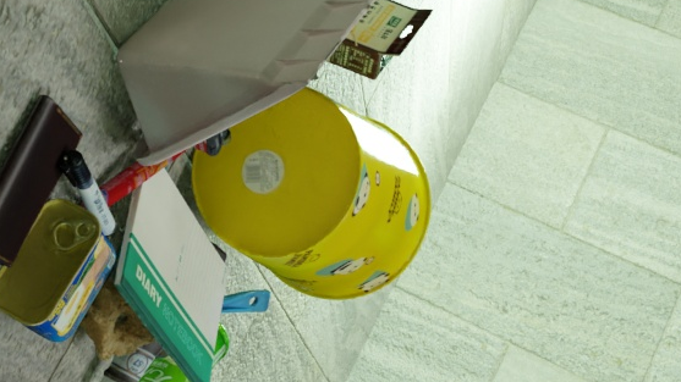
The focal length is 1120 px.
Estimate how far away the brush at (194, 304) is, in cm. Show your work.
Opposite edges: (185, 233), (203, 363)
True span parallel to the image plane ≈ 14.8 cm
Span in pixels = sqrt((203 - 185)^2 + (363 - 233)^2) = 131 px
Depth = focal length * true span / span in pixels = 1120 * 14.8 / 131 = 126.5 cm
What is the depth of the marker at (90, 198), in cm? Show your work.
Opposite edges: (65, 151), (112, 235)
True span parallel to the image plane ≈ 7.9 cm
Span in pixels = sqrt((112 - 65)^2 + (235 - 151)^2) = 96 px
Depth = focal length * true span / span in pixels = 1120 * 7.9 / 96 = 92.2 cm
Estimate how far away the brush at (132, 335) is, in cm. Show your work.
Opposite edges: (94, 349), (269, 292)
True span parallel to the image plane ≈ 18.9 cm
Span in pixels = sqrt((269 - 94)^2 + (349 - 292)^2) = 184 px
Depth = focal length * true span / span in pixels = 1120 * 18.9 / 184 = 115.0 cm
